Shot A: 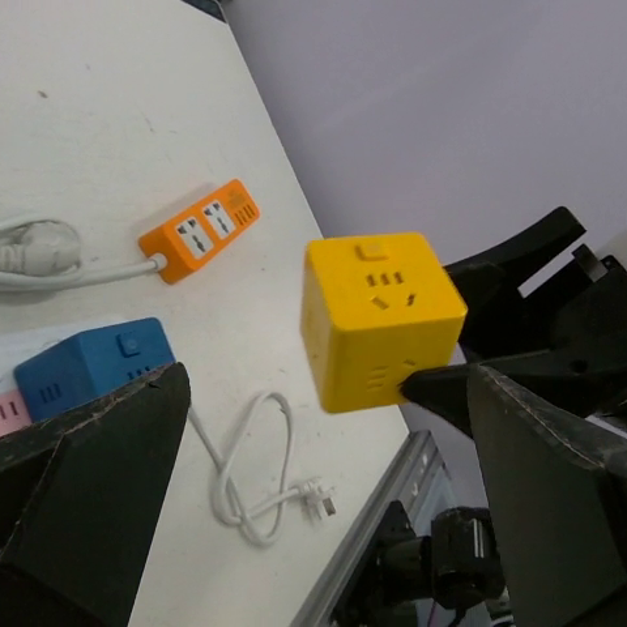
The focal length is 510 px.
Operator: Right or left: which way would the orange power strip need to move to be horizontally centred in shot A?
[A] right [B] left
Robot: A
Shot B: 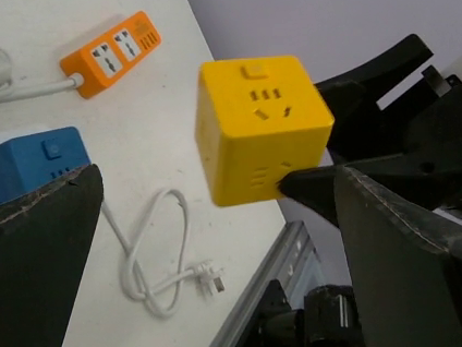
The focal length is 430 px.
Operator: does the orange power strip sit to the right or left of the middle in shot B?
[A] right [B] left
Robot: B
